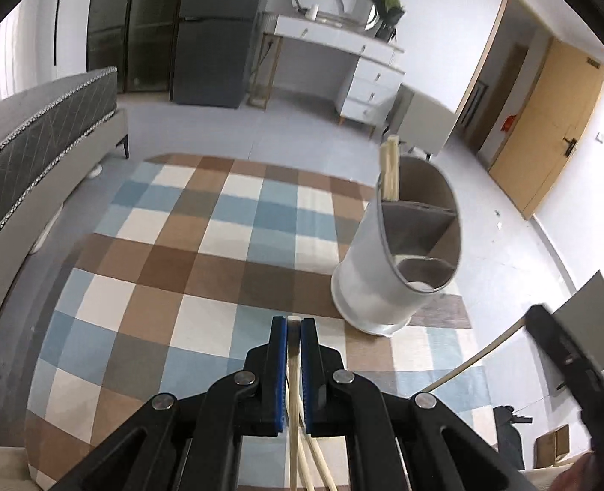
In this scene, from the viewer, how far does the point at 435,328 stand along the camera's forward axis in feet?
1.072

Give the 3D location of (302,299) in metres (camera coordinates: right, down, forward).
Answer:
(0.000, 0.064, 0.307)

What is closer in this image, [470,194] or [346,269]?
[346,269]

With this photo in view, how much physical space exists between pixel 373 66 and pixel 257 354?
1870mm

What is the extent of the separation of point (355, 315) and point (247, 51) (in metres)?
1.674

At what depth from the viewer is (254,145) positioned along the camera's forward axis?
126.7cm

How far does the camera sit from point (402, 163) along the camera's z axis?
9.39 inches

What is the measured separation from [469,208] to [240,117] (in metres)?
1.595

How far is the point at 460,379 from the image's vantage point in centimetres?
27.7

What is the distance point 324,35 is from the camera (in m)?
1.248

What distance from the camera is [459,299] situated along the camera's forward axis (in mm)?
381

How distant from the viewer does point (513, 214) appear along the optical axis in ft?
6.023

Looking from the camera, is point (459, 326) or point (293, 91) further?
point (293, 91)

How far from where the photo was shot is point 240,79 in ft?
4.685

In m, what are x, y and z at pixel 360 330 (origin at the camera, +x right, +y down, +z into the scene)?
(0.067, 0.095, 0.285)

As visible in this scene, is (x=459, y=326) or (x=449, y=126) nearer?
(x=459, y=326)

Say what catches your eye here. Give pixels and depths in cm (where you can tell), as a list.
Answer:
- checked tablecloth [189, 270]: 29.4 cm
- wooden chopstick [293, 402]
- grey divided utensil holder [378, 287]: 23.7 cm

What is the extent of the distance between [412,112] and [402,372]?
65.76 inches
